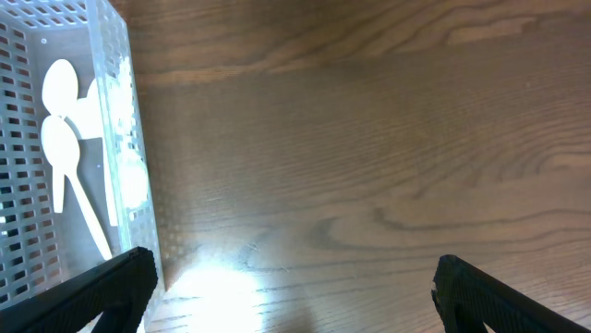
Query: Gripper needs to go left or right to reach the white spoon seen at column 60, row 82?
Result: Confirmed: left.
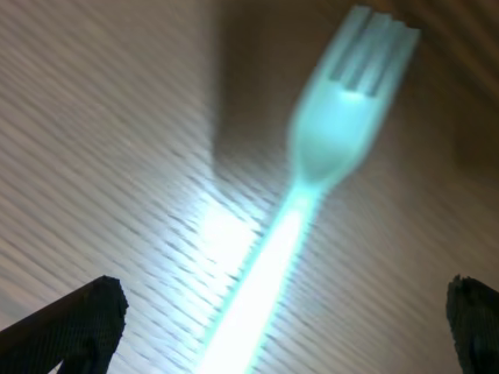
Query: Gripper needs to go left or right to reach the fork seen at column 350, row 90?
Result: Confirmed: right.
